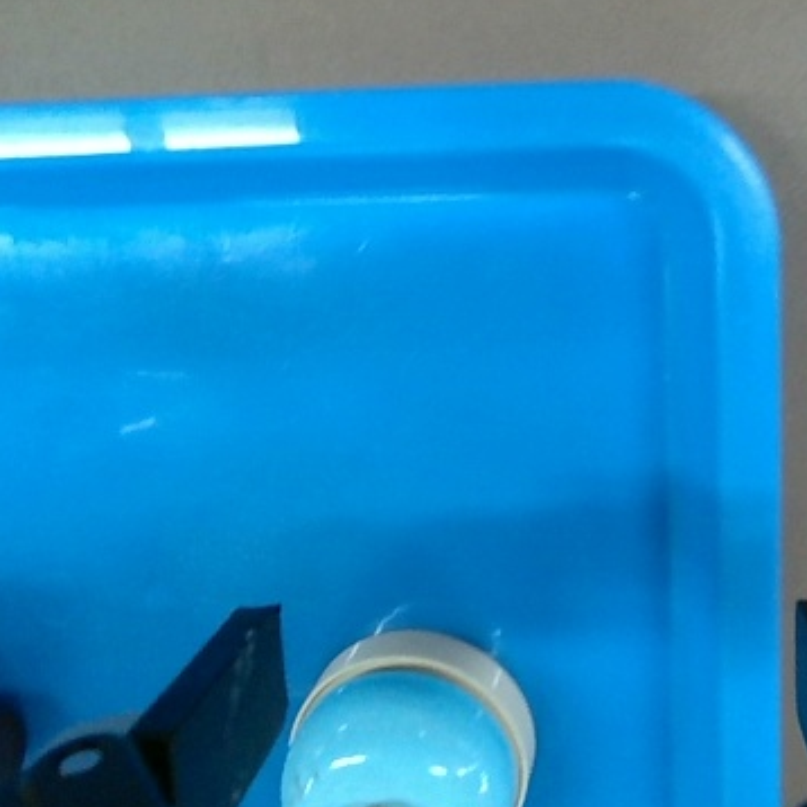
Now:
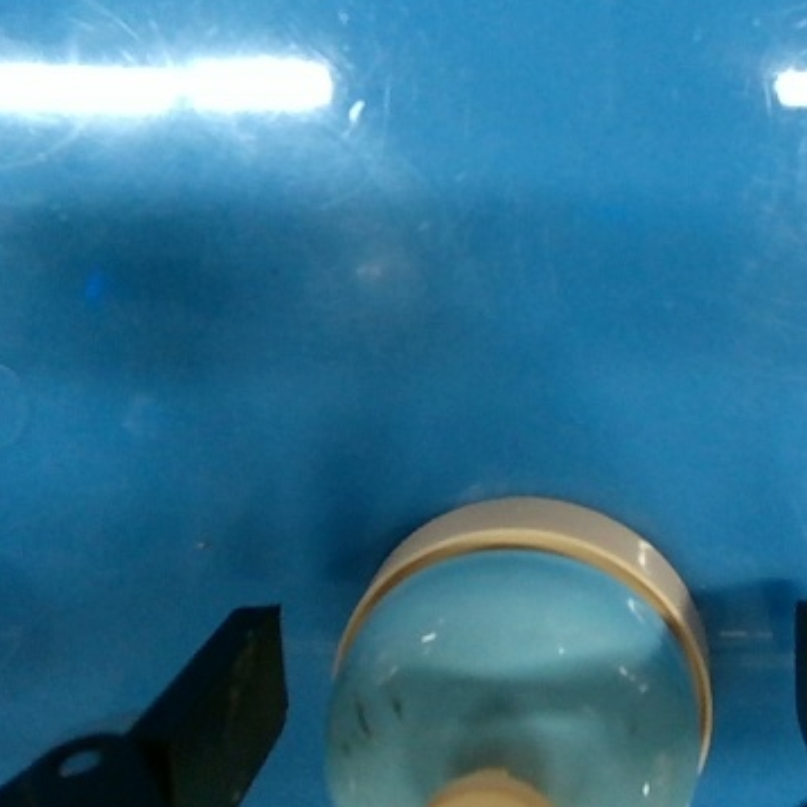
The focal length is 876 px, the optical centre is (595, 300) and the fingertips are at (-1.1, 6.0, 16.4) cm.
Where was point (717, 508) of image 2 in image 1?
[545, 643]
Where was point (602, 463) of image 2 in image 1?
[475, 609]
